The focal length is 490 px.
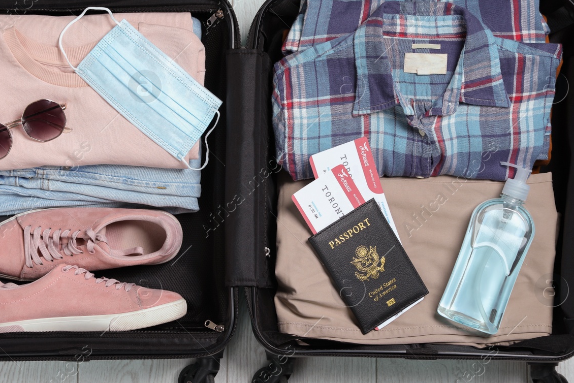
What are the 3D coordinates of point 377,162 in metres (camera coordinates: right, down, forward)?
(0.15, -0.05, 0.86)

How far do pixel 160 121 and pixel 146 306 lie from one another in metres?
0.32

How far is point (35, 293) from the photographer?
0.84 meters

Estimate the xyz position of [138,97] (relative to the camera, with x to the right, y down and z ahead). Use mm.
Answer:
(-251, -158, 811)

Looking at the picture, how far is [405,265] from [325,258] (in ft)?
0.45

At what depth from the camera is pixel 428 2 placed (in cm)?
86

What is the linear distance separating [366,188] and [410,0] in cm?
33

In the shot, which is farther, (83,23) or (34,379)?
(34,379)

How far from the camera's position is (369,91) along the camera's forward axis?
0.83 m

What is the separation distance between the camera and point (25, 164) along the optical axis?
80cm

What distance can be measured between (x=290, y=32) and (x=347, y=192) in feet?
0.96

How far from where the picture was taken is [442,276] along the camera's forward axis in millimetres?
870

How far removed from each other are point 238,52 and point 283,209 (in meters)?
0.28

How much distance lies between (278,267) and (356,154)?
0.23 m

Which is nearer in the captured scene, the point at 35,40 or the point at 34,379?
the point at 35,40

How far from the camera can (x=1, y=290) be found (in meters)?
0.83

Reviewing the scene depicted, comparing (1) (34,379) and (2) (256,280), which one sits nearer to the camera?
(2) (256,280)

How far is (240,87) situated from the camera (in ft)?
2.68

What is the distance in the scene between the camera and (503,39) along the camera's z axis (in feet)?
2.76

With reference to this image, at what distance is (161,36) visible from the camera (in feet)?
2.69

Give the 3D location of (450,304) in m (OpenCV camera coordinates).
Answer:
(0.27, 0.19, 0.85)
